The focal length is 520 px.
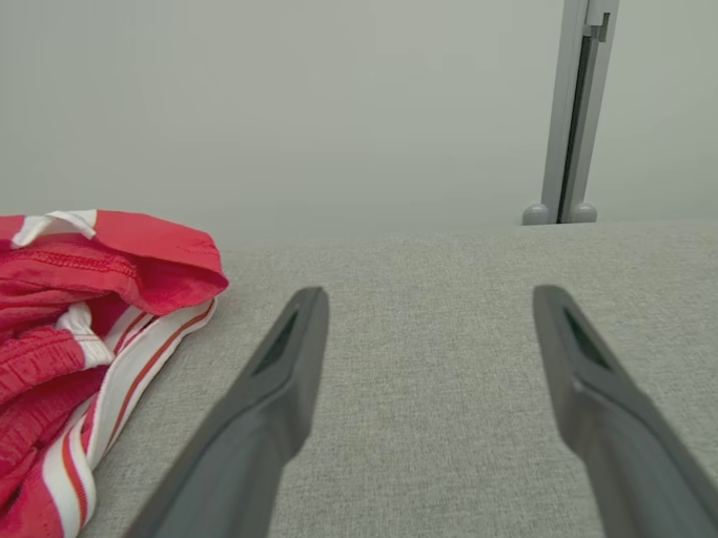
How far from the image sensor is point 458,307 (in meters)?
0.319

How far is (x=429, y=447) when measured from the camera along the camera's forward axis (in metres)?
0.229

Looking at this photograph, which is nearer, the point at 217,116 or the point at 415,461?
the point at 415,461

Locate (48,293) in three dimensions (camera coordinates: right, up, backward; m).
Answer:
(-0.141, -0.011, -0.259)

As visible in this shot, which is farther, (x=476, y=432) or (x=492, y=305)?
(x=492, y=305)

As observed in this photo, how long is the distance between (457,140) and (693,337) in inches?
19.33

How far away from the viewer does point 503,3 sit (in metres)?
0.611

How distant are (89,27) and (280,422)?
0.721 m

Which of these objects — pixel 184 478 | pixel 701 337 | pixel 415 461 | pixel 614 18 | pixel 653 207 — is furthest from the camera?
pixel 653 207

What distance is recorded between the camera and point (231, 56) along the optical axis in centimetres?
66.4

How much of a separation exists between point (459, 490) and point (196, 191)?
646 millimetres

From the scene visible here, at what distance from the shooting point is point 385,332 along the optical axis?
304 mm

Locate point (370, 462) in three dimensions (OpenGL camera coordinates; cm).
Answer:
(0.6, -8.5, -22.6)

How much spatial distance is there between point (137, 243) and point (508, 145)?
0.550m

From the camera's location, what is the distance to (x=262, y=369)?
0.087 meters

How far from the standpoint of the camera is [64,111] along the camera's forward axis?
712mm

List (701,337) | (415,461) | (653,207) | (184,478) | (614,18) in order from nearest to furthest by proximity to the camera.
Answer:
1. (184,478)
2. (415,461)
3. (701,337)
4. (614,18)
5. (653,207)

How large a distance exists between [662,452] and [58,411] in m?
0.261

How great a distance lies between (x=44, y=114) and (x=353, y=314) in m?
0.602

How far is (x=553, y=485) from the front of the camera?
0.204 meters

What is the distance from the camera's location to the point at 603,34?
619mm

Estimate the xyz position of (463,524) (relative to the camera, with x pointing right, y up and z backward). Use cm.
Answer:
(4.1, -10.0, -19.6)
